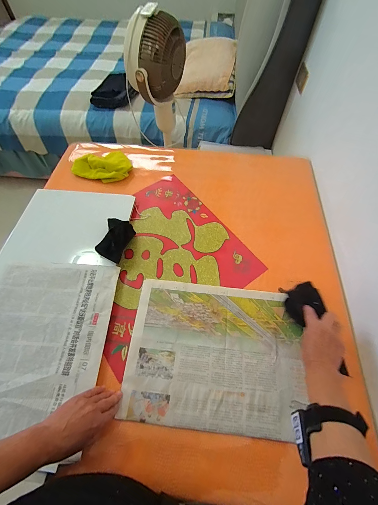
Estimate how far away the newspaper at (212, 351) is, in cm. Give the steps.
Endpoints: (122, 376), (308, 401)
Physical size ~ 38.7 cm
Size in the image = sqrt((308 - 122)**2 + (401 - 376)**2) = 188 px
Focal length ~ 230 px
Depth = focal length * physical size / size in the image = 230 * 38.7 / 188 = 47.3 cm
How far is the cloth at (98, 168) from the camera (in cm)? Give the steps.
Endpoints: (71, 171), (132, 165)
Physical size ~ 19.5 cm
Size in the image = sqrt((132 - 71)**2 + (171 - 165)**2) = 61 px
Depth = focal length * physical size / size in the image = 230 * 19.5 / 61 = 73.5 cm
